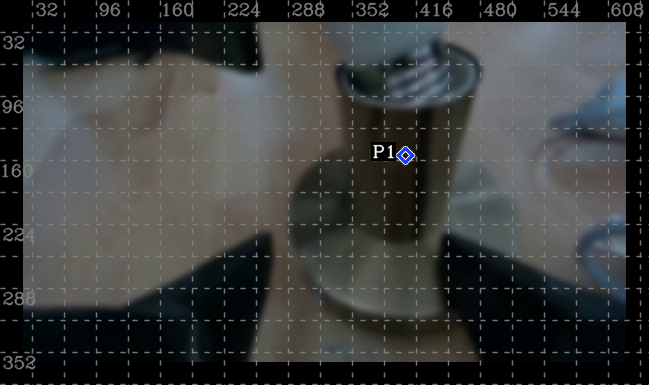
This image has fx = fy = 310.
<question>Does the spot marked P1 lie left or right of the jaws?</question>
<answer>right</answer>
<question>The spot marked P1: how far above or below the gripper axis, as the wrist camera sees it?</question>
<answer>up by 0.033 meters</answer>
